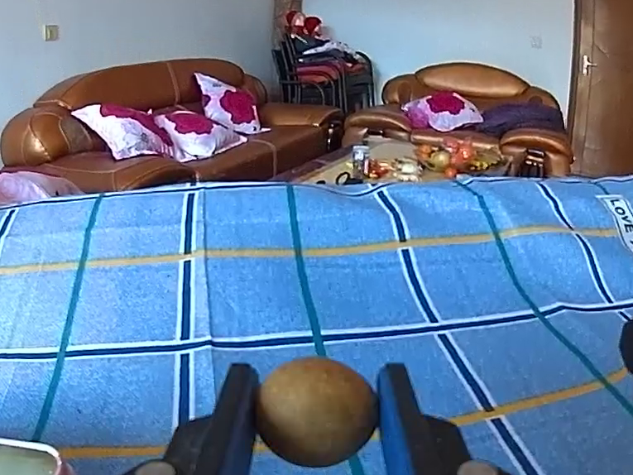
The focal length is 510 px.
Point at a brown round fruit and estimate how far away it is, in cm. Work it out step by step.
Location: (314, 408)
Endpoints: (274, 370), (356, 452)
Apparent size = sqrt((356 - 274)**2 + (452 - 370)**2) = 116 px
True size ~ 2.6 cm
Distance from the camera = focal length * true size / apparent size = 510 * 2.6 / 116 = 11.4 cm
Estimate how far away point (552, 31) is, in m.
3.47
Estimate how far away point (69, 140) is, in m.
2.09
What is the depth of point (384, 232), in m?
0.37
